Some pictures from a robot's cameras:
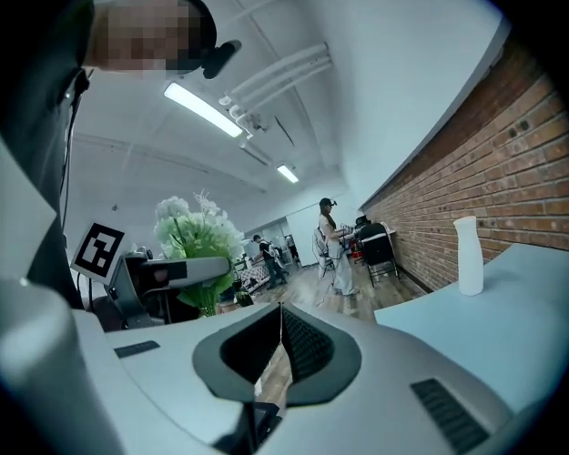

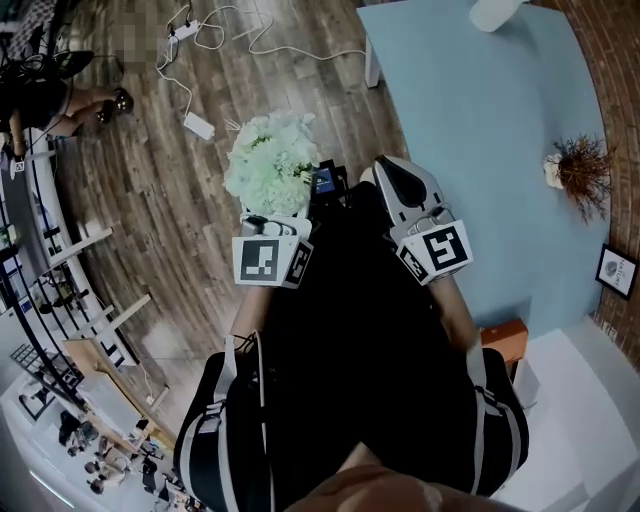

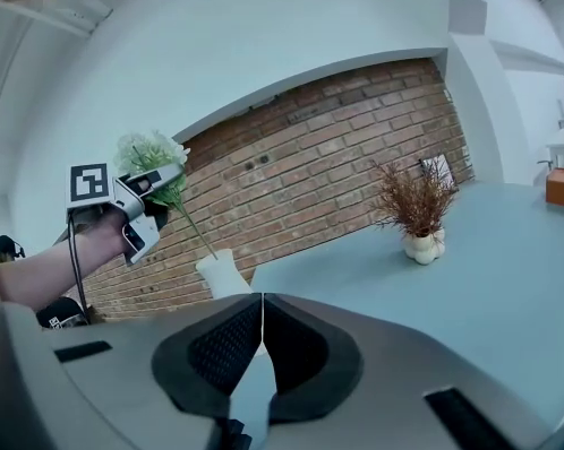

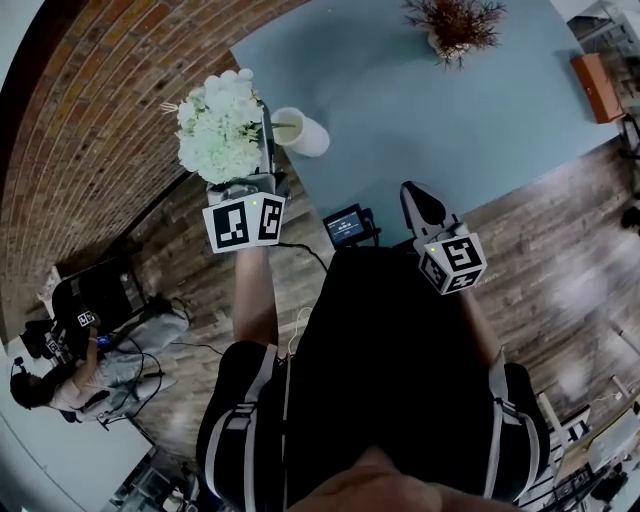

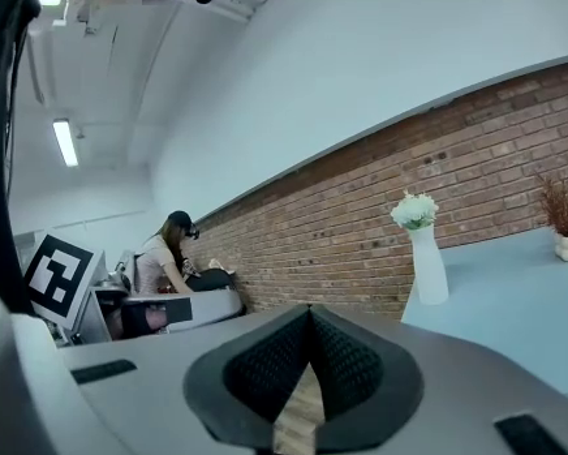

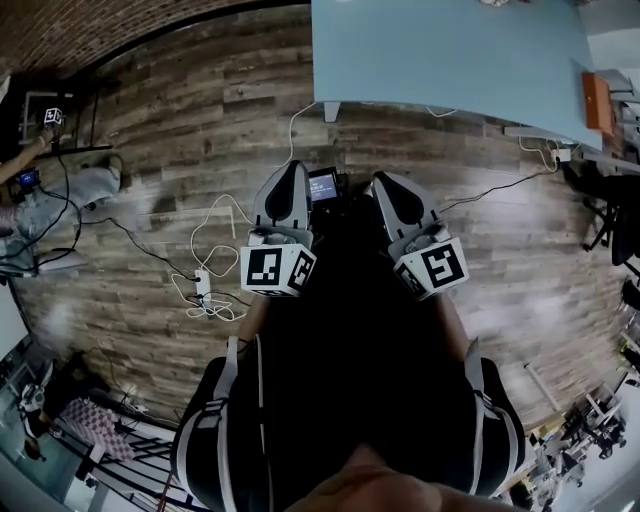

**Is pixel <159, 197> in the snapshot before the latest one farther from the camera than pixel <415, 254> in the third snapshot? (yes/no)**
yes

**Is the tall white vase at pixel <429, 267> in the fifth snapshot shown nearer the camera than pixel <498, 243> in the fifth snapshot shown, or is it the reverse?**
tall white vase at pixel <429, 267> in the fifth snapshot shown

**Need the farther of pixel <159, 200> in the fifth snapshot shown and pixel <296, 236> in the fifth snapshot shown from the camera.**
pixel <159, 200> in the fifth snapshot shown

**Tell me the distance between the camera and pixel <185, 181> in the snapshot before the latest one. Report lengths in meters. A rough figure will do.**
2.2

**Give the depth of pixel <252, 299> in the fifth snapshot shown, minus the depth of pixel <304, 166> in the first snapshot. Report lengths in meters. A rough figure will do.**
-1.8

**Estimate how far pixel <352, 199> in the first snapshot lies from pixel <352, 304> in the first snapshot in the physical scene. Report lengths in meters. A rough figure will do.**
3.1

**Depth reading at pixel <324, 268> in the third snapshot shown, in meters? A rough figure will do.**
0.6

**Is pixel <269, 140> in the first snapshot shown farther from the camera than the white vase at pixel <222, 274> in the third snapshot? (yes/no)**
yes

